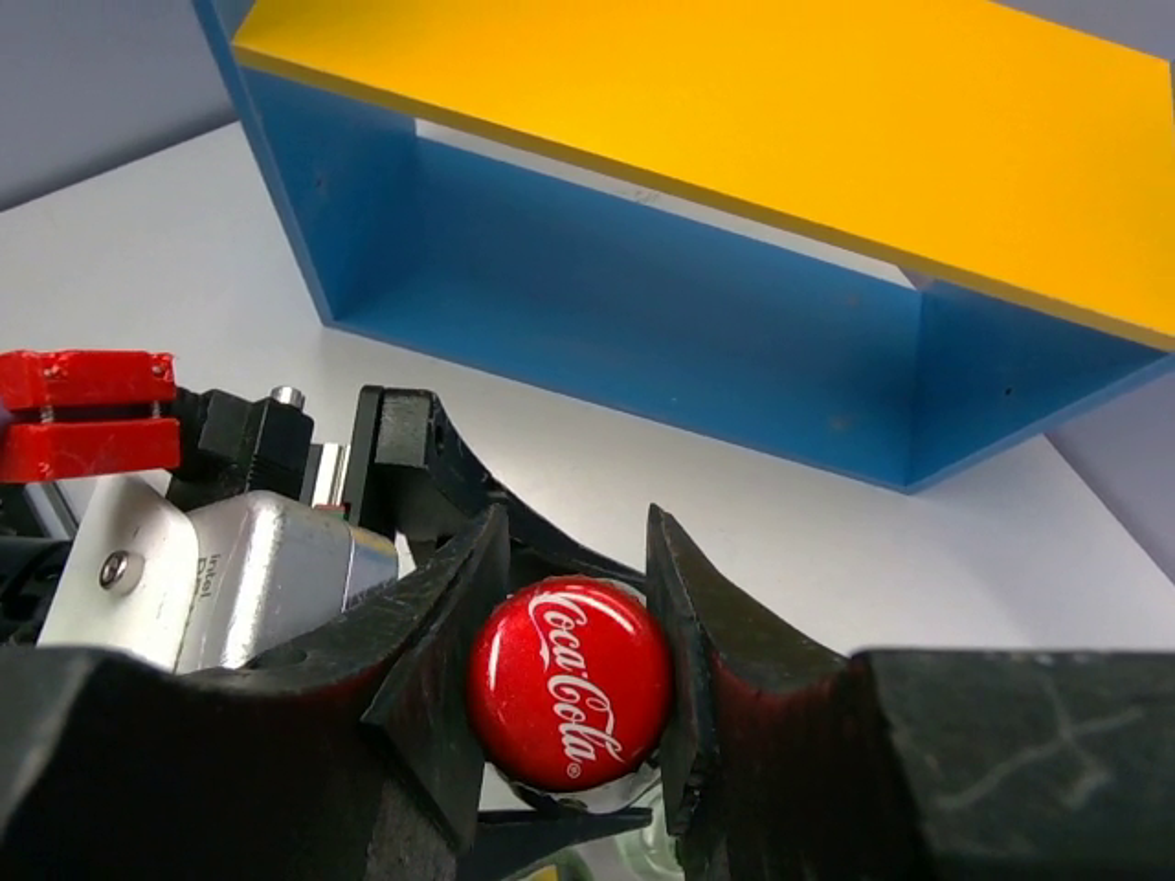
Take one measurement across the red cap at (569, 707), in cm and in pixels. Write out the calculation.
Real span ≈ 2.6 cm
Edges: (569, 575), (569, 791)
Span in pixels = 791 - 575 = 216 px
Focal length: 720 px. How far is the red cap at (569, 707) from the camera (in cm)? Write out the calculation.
Distance = focal length × real span / span in pixels = 720 × 2.6 / 216 = 8.7 cm
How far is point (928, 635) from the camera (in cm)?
57.1
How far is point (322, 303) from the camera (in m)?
0.547
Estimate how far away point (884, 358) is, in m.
0.646
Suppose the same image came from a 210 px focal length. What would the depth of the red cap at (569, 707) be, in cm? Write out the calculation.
Distance = focal length × real span / span in pixels = 210 × 2.6 / 216 = 2.5 cm
